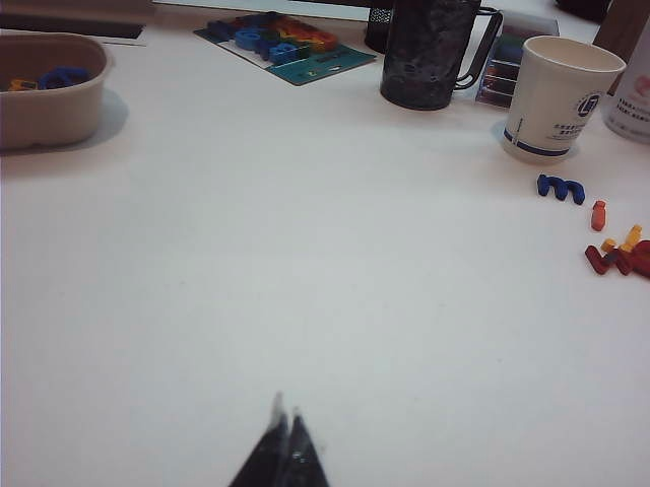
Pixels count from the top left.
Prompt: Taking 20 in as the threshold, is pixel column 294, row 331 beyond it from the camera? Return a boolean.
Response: False

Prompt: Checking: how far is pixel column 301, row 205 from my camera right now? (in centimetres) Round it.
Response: 32

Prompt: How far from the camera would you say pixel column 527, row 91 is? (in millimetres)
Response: 364

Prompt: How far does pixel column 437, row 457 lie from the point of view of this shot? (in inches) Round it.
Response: 8

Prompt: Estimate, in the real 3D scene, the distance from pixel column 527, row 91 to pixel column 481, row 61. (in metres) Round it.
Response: 0.12

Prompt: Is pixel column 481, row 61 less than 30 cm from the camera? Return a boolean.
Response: False

